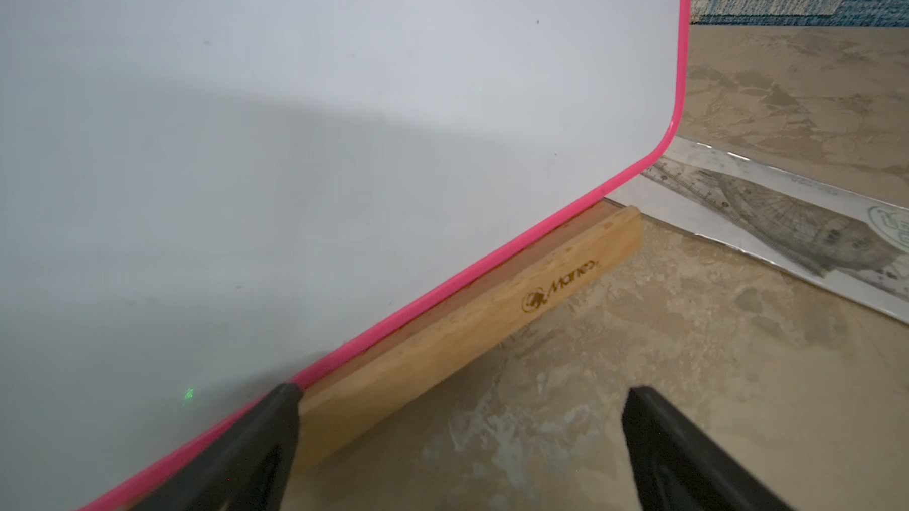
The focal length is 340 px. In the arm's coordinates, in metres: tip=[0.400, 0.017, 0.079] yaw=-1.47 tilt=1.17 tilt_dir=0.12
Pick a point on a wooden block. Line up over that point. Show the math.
Wooden block: at (471, 320)
Spot straight below the gripper: (473, 439)
Error right in the image ≈ 0.000 m
Error up in the image ≈ 0.024 m
Image right, in the arm's axes = (cos(yaw), sin(yaw)) = (cos(-1.47), sin(-1.47)) = (0.101, -0.995)
Image up, in the arm's axes = (-sin(yaw), cos(yaw)) = (0.995, 0.101)
Move = error right × image right + error up × image up = 0.000 × (0.101, -0.995) + 0.024 × (0.995, 0.101) = (0.024, 0.002) m
Goal = tip + move = (0.400, 0.017) + (0.024, 0.002) = (0.424, 0.019) m
Distance to move = √(0.024² + 0.002²) = 0.024 m
Lined up already (within 0.02 m)? 0.024 ≥ 0.02, so no
